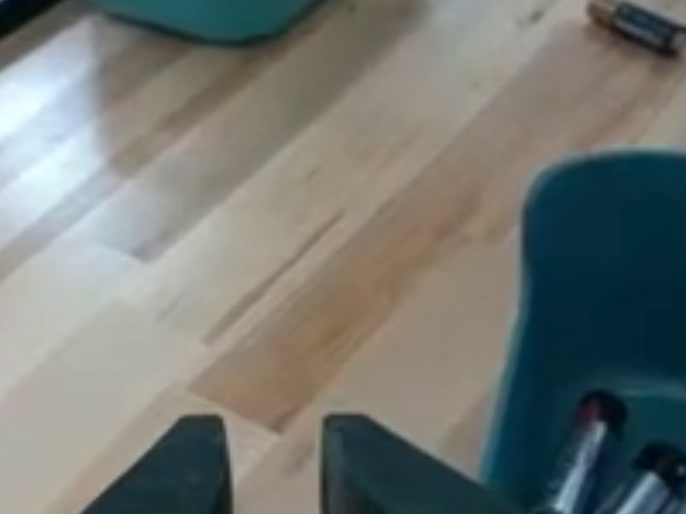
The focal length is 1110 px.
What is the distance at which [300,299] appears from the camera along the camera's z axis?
399 millimetres

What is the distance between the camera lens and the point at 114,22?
0.565 metres

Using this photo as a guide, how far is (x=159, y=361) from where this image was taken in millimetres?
374

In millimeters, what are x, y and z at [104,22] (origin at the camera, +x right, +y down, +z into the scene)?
(-124, -121, 565)

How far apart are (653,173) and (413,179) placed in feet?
0.468

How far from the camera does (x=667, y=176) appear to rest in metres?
0.324

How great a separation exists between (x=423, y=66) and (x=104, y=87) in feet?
0.487

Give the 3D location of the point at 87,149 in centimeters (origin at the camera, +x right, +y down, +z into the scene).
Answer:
(-11.2, -4.7, 47.6)

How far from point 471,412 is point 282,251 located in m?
0.103

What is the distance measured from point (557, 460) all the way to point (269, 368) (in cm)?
9.9

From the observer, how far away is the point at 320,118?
49.0 cm

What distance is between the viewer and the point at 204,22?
1.739 feet

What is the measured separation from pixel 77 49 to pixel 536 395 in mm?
318

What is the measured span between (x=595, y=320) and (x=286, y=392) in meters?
0.098

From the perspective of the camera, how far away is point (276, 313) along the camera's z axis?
392 millimetres

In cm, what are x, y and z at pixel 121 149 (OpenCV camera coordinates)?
(-9.7, -4.7, 47.5)

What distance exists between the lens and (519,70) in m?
0.515

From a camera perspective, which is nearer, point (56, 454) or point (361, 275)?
point (56, 454)

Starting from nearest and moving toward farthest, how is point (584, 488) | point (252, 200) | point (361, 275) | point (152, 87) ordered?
point (584, 488), point (361, 275), point (252, 200), point (152, 87)

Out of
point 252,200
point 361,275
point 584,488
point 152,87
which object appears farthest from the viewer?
point 152,87

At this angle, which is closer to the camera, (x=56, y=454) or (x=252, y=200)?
(x=56, y=454)

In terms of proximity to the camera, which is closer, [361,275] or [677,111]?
[361,275]

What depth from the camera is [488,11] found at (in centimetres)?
55.9
